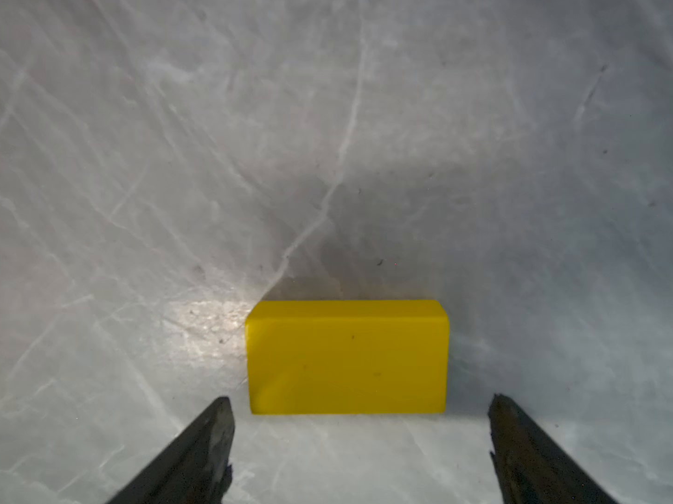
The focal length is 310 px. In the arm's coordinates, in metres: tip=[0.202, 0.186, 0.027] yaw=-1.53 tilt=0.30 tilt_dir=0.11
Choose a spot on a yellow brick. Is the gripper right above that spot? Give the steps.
Yellow brick: pixel (336, 356)
Going straight down, the gripper lands at: (359, 408)
Error right in the picture ≈ -0.006 m
Error up in the picture ≈ 0.016 m
Picture right, in the arm's axes = (cos(yaw), sin(yaw)) = (cos(-1.53), sin(-1.53)) = (0.041, -0.999)
Picture up, in the arm's axes = (-sin(yaw), cos(yaw)) = (0.999, 0.041)
Move = error right * picture right + error up * picture up = -0.006 * (0.041, -0.999) + 0.016 * (0.999, 0.041) = (0.016, 0.007) m
Target = tip + move = (0.202, 0.186) + (0.016, 0.007) = (0.218, 0.193) m
Distance to move = sqrt(0.016^2 + 0.007^2) = 0.017 m
Lined up (within 0.02 m)? 0.017 < 0.02, so yes
